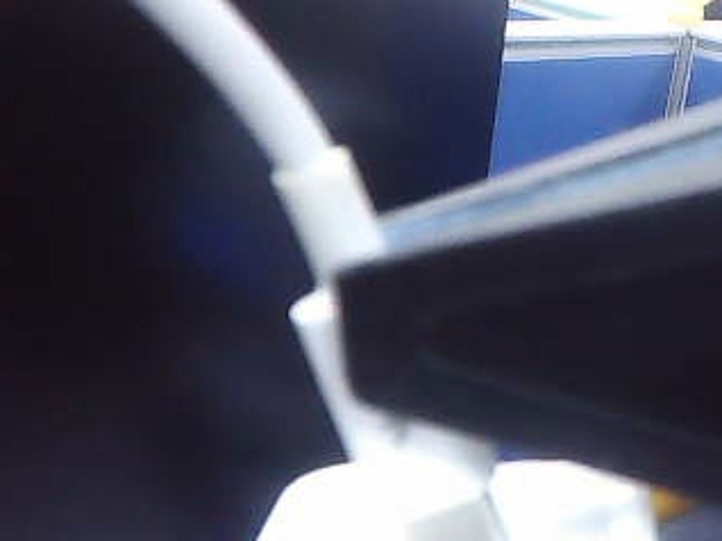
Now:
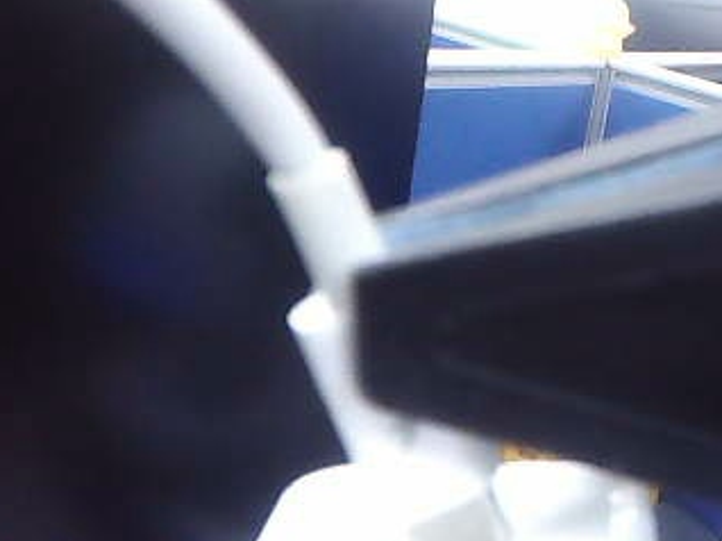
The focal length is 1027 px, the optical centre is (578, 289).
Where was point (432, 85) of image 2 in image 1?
[507, 56]
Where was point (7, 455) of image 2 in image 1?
[93, 431]
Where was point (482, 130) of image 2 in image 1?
[560, 102]
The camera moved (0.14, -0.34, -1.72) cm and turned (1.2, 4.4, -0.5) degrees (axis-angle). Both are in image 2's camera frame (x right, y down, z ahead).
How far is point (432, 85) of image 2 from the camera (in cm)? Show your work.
Match in image 1: (507, 56)
Lens distortion: small
With the camera's turn undone = (507, 56) rotated by (-1.2, -4.4, 0.5) degrees = (430, 76)
Parallax in y = 76 - 85 = -9 px, too small to triangulate
Estimated depth ~ 76.9 cm
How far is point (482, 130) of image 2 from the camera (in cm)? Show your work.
Match in image 1: (560, 102)
Lens distortion: small
With the camera's turn undone = (560, 102) rotated by (-1.2, -4.4, 0.5) degrees = (483, 123)
Parallax in y = 123 - 130 = -7 px, too small to triangulate
Estimated depth ~ 82.6 cm
